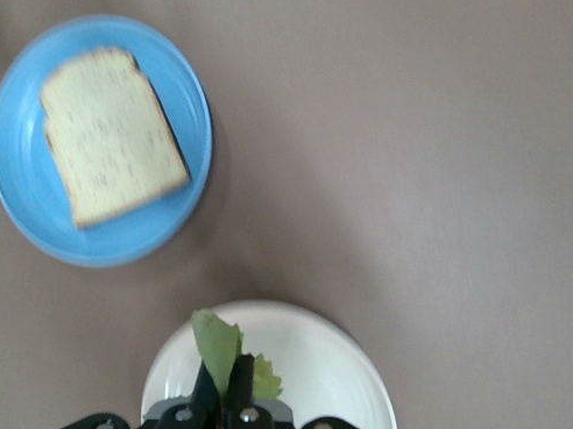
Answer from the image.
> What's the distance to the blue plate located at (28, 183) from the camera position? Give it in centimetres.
37.7 centimetres
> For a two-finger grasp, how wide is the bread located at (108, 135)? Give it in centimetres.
9.7 centimetres
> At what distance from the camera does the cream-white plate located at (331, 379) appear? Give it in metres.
0.343 metres
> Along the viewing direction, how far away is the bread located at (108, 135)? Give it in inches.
14.0 inches
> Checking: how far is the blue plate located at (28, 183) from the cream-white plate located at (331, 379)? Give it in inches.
11.6 inches
